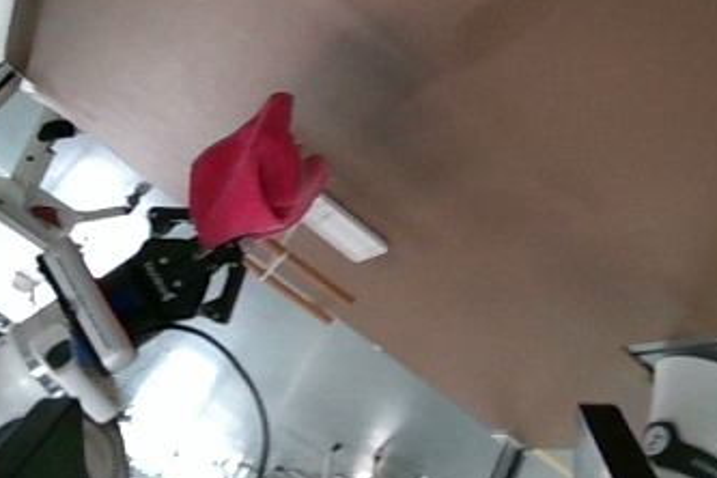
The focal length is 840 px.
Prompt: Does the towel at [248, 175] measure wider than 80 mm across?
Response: Yes

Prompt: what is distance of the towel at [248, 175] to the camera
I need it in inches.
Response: 29 in

